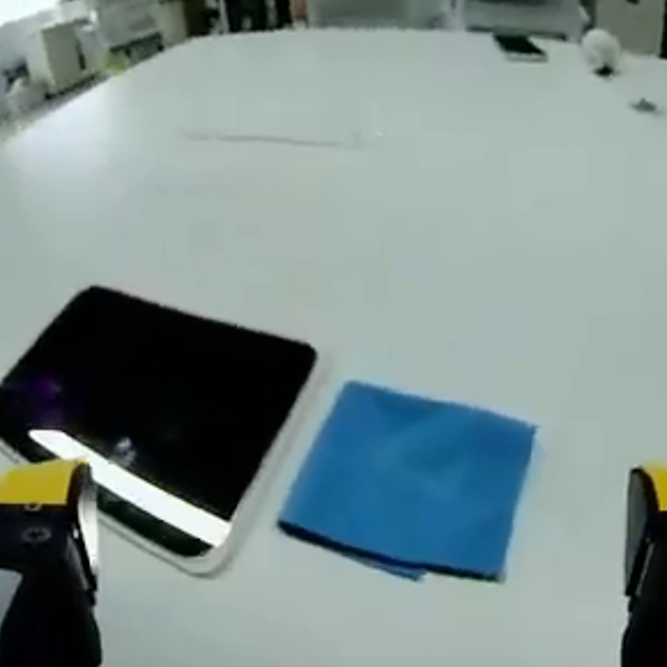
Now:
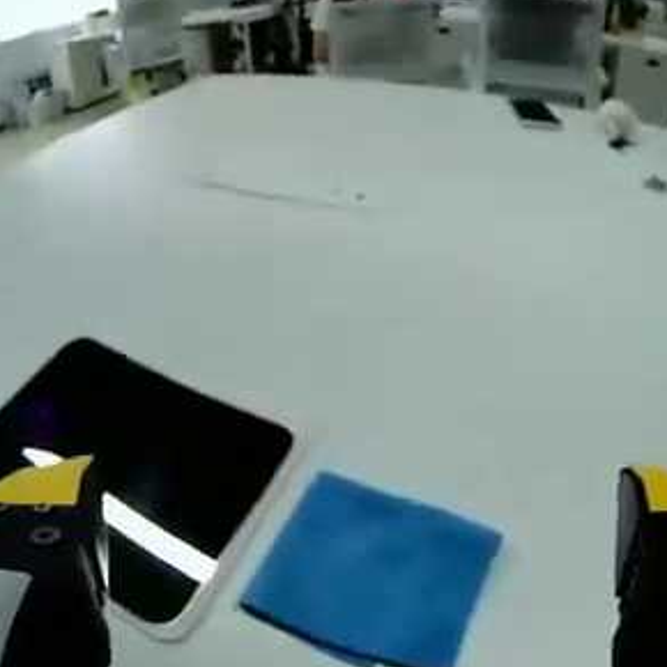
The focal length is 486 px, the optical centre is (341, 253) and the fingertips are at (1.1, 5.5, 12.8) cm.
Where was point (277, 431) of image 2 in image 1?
[299, 348]
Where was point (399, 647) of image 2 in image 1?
[444, 552]
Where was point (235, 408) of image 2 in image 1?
[255, 331]
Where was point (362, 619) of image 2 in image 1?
[403, 527]
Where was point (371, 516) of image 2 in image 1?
[403, 421]
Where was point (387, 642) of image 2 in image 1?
[431, 548]
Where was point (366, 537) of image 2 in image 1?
[400, 444]
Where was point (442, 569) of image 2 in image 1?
[480, 467]
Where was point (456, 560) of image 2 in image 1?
[493, 457]
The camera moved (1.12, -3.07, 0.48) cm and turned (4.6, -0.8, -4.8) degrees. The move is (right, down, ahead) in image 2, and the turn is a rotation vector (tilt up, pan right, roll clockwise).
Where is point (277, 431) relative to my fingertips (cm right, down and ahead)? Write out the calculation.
Same point in image 1: (299, 348)
Lens distortion: too large to triangulate
Depth ≈ 29.7 cm
Right of the camera ≈ -4.2 cm
Down from the camera ≈ 11.5 cm
From the fingertips = (right, down, depth) − fingertips = (-4.2, 11.5, 29.7) − (1.1, 5.5, 12.8) = (-5.3, 6.0, 16.9) cm
Between the fingers? no
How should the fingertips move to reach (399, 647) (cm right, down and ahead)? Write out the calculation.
Same point in image 1: (444, 552)
Lens distortion: too large to triangulate
Depth ≈ 17.5 cm
Right of the camera ≈ 2.8 cm
Down from the camera ≈ 19.0 cm
From the fingertips = (right, down, depth) − fingertips = (2.8, 19.0, 17.5) − (1.1, 5.5, 12.8) = (1.7, 13.5, 4.7) cm
Between the fingers? no
